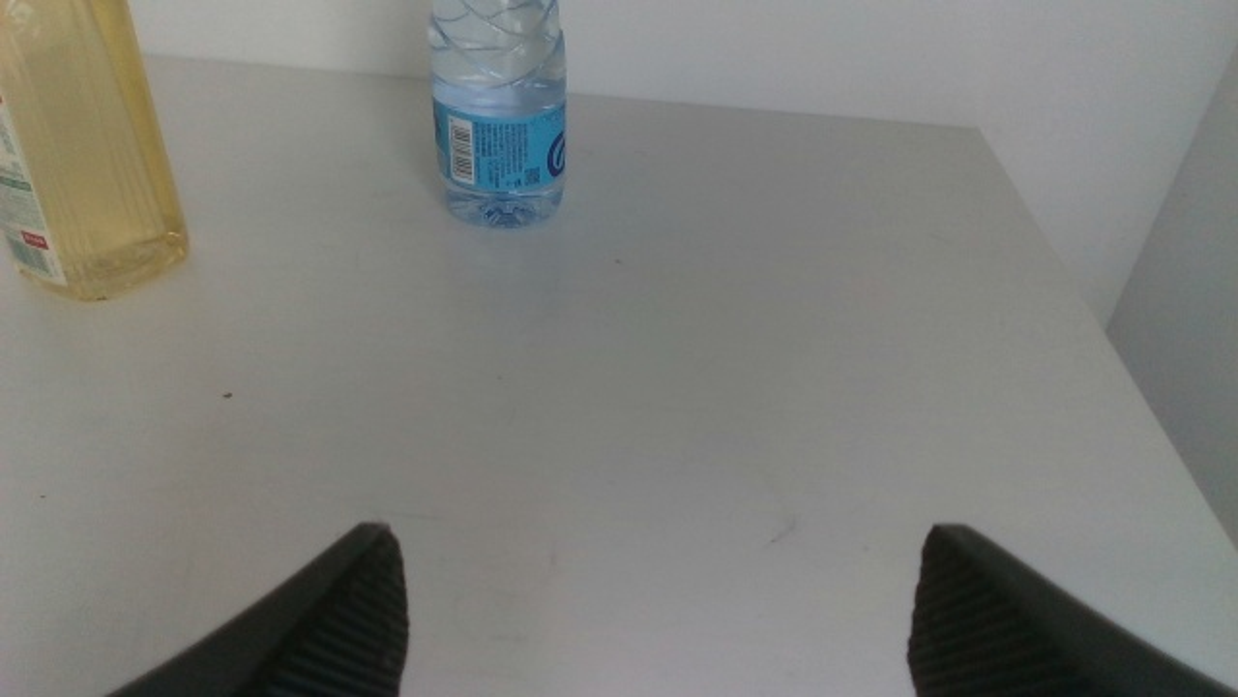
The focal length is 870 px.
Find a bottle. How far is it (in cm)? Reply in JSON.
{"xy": [496, 37], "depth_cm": 40.4}
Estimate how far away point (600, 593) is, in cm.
27.3
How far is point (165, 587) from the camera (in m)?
0.266
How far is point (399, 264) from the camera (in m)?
0.428
